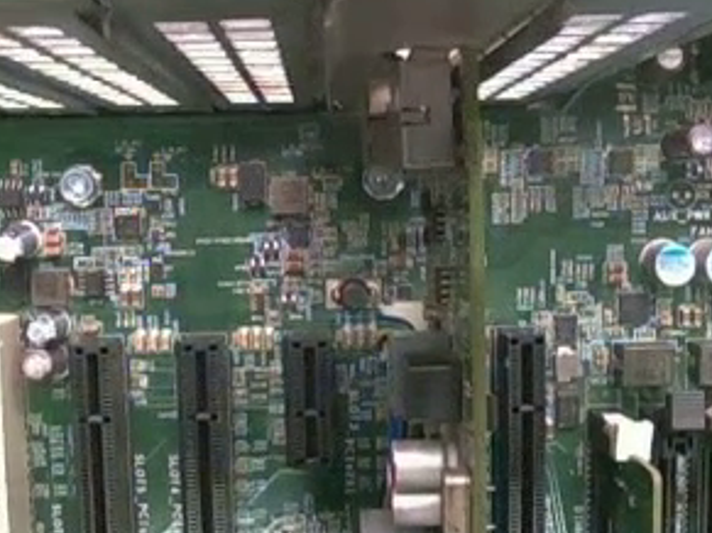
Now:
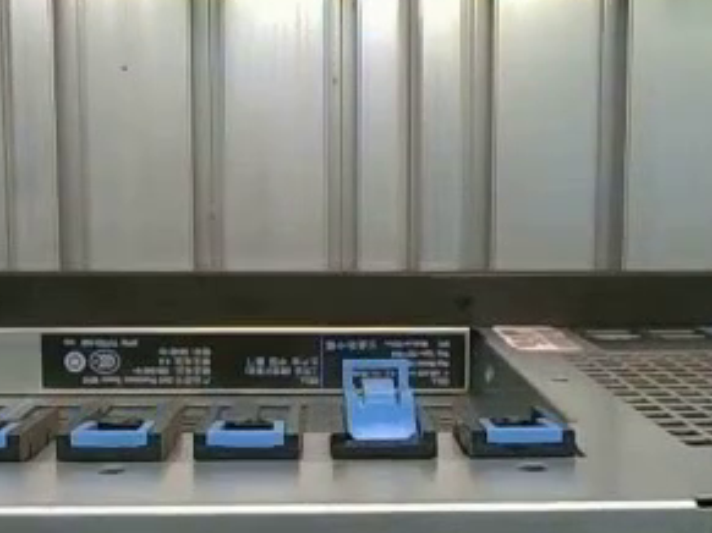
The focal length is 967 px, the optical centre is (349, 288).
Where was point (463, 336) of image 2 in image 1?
hidden
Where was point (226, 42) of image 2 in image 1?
out of view
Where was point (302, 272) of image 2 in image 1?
out of view
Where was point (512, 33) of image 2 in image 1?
out of view
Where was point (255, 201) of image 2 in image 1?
out of view
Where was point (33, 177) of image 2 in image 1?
out of view
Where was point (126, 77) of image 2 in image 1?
out of view
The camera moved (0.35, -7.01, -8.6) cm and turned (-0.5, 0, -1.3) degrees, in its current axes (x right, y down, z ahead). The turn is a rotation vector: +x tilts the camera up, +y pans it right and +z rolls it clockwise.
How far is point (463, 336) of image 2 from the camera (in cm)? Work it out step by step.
In image 1: hidden, so can't triangulate
Depth ≈ 27.4 cm
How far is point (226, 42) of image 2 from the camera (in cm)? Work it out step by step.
In image 1: out of view, so can't triangulate
Depth ≈ 28.2 cm
